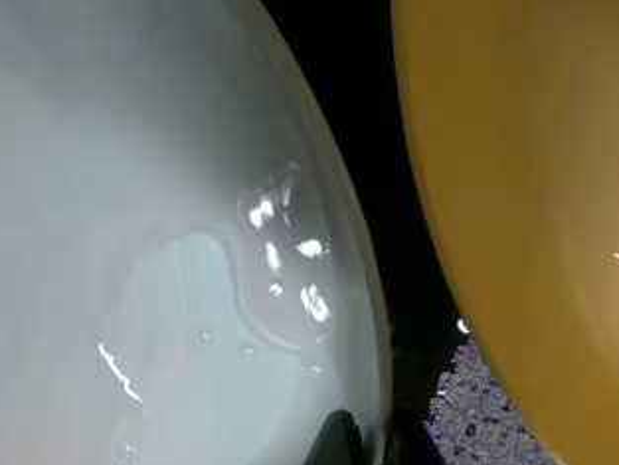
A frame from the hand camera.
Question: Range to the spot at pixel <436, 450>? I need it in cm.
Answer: 7.6 centimeters

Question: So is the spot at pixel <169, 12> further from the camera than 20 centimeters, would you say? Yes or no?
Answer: No

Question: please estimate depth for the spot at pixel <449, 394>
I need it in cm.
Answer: 11.1 centimeters

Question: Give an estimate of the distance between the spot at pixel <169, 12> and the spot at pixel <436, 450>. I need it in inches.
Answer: 2.7 inches

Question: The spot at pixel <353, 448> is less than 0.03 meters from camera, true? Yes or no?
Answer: No

